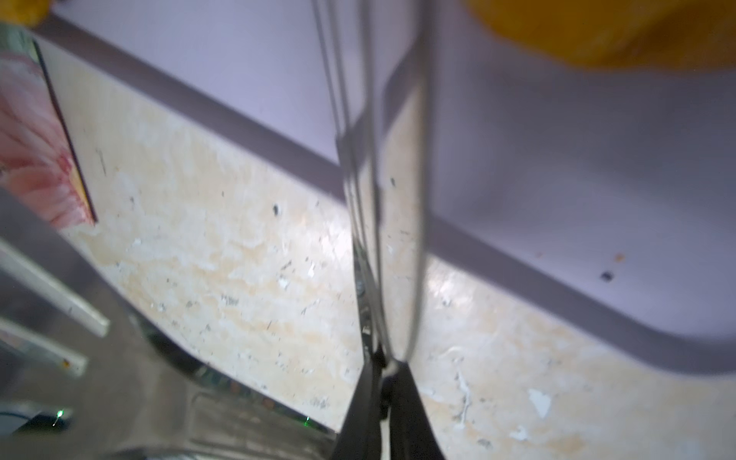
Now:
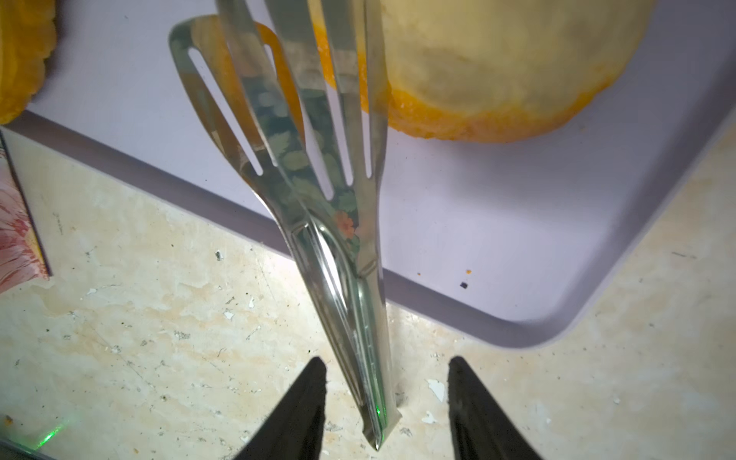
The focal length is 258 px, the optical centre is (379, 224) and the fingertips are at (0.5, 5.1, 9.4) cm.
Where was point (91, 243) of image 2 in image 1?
[135, 187]
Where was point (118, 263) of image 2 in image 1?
[163, 212]
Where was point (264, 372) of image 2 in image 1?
[318, 352]
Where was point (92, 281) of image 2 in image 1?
[137, 231]
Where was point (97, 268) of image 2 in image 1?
[142, 217]
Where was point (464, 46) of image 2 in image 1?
out of view
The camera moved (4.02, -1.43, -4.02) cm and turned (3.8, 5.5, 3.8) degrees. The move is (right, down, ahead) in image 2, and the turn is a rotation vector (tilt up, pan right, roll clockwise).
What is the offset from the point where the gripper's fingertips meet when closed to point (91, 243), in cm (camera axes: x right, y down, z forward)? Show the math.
In image 1: (135, 187)
Lens distortion: small, but non-square pixels can throw off triangulation
Depth by eye ≈ 19.4 cm
Right of the camera = (x − centre x) × depth ÷ focal length = (91 − 379) × 19.4 ÷ 258 = -21.7 cm
Down from the camera = (y − centre y) × depth ÷ focal length = (243 − 224) × 19.4 ÷ 258 = 1.4 cm
From the fingertips = (right, down, depth) − fingertips = (-21.7, 1.4, 19.4) − (0.5, 5.1, 9.4) = (-22.2, -3.7, 10.0) cm
If I closed now, would that point be between the fingertips? no
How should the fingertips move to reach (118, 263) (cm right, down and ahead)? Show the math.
In image 1: (163, 212)
Lens distortion: small, but non-square pixels can throw off triangulation
Depth by eye ≈ 19.7 cm
Right of the camera ≈ -20.0 cm
Down from the camera ≈ 2.8 cm
From the fingertips = (right, down, depth) − fingertips = (-20.0, 2.8, 19.7) − (0.5, 5.1, 9.4) = (-20.5, -2.3, 10.3) cm
If I closed now, would that point be between the fingertips? no
